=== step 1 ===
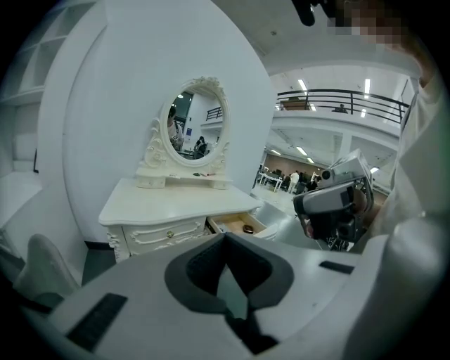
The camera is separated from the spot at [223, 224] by 66 cm.
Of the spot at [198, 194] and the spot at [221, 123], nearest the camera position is the spot at [198, 194].
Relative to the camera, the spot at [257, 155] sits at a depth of 125 cm.
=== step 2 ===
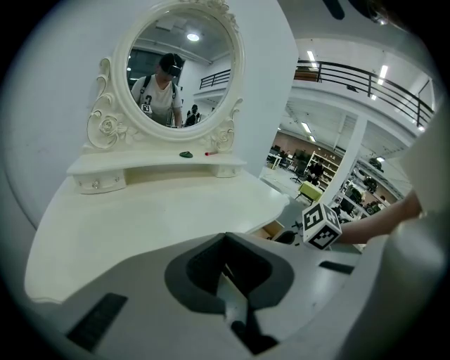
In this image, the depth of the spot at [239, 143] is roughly 68 cm.
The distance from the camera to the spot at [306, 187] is 256 cm.
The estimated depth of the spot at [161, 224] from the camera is 23 cm.
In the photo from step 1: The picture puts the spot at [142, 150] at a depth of 60 cm.
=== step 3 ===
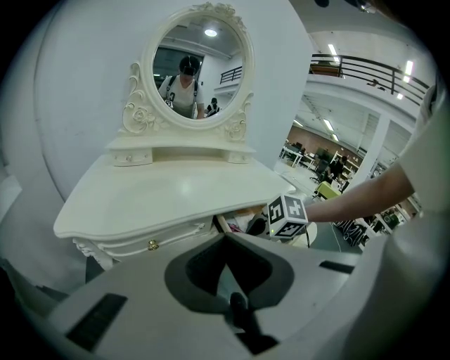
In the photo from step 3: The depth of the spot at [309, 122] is 358 cm.
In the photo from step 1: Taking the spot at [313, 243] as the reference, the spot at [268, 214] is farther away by 101 cm.
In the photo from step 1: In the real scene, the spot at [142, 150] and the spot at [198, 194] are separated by 49 cm, point to point.
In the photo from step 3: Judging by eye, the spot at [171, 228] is 27 cm from the camera.
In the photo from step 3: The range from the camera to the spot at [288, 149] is 465 cm.
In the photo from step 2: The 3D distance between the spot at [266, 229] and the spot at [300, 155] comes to 542 cm.
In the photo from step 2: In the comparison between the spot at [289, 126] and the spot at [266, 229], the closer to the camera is the spot at [266, 229].
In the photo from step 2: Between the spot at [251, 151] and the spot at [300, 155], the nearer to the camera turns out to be the spot at [251, 151].
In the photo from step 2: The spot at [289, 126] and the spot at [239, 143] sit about 483 cm from each other.
